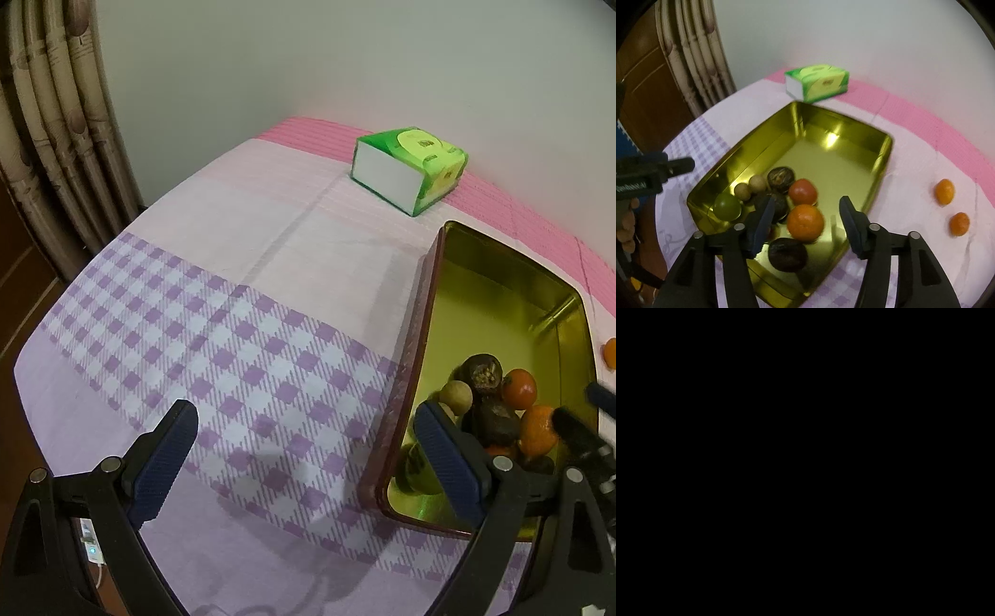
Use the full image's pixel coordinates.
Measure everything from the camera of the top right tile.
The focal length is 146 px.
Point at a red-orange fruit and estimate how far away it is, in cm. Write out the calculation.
Position in the image: (802, 192)
Edge pixels: (788, 191), (817, 191)
Apparent span = 817 - 788 = 29 px
True span: about 3.3 cm
Distance from the camera = focal length * true span / apparent span = 146 * 3.3 / 29 = 16.6 cm
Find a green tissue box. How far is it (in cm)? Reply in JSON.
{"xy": [817, 83], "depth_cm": 28.2}
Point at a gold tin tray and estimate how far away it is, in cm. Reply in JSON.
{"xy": [883, 151], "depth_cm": 19.2}
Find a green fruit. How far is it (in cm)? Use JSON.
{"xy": [727, 207], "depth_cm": 14.7}
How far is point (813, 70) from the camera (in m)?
0.29
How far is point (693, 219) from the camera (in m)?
0.12
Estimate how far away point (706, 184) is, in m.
0.16
